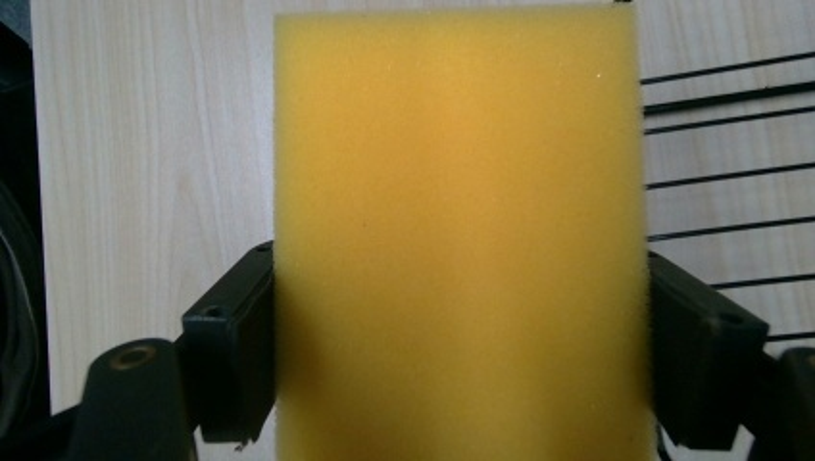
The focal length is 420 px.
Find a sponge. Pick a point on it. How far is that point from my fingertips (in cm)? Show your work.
Where the fingertips would meet: pixel (439, 254), depth ≈ 11.2 cm
Sponge: pixel (458, 239), depth ≈ 6.6 cm
Forward = object depth − fingertip depth = 6.6 − 11.2 = -4.6 cm
Right of the fingertips ≈ -0.1 cm
Down from the fingertips ≈ -0.5 cm
Total distance = √(forward² + right² + down²) = √((-4.6)² + (-0.1)² + (-0.5)²) = 4.6 cm
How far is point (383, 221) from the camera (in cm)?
6.7
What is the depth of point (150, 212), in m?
0.189
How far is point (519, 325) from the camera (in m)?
0.066
